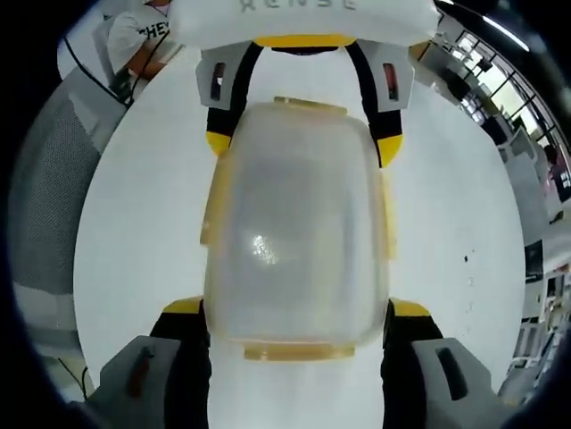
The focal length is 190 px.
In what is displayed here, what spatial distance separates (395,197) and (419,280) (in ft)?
0.349

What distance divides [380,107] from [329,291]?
0.113 metres

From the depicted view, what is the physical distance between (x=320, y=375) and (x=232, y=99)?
24.3 cm

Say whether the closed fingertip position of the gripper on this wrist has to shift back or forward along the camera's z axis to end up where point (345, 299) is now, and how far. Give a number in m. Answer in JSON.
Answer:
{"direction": "back", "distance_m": 0.026}

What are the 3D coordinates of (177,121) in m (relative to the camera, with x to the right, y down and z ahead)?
(-0.155, -0.131, 0.198)

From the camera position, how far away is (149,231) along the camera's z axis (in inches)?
6.12

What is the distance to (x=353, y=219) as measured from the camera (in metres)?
0.119

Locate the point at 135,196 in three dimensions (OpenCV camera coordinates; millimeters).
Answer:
(-182, -25, 162)

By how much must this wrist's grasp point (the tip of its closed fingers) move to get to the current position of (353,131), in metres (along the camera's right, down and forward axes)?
(0.037, -0.123, 0.005)

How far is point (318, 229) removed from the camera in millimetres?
115

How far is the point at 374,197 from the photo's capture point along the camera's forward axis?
124mm

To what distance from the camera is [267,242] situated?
4.33 inches

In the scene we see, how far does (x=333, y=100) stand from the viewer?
24.3 cm

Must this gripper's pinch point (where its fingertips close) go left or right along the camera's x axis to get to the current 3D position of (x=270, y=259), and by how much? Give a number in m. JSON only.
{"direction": "left", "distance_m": 0.024}

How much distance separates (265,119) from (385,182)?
162 mm

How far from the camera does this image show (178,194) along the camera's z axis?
170mm

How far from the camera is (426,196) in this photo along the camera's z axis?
217 mm

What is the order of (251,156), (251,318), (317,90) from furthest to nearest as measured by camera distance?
(317,90) > (251,156) > (251,318)

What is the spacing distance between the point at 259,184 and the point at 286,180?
18 mm

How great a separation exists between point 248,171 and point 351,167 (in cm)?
7.1

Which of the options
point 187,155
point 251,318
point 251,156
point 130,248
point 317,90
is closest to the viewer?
point 251,318

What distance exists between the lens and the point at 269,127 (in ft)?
0.419

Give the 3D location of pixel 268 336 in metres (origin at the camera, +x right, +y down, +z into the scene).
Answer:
(-0.014, 0.067, 0.092)

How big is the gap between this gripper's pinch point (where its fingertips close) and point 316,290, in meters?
0.028

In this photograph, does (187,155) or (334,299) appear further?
(187,155)

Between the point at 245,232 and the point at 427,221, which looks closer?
the point at 245,232

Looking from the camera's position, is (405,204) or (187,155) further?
(405,204)
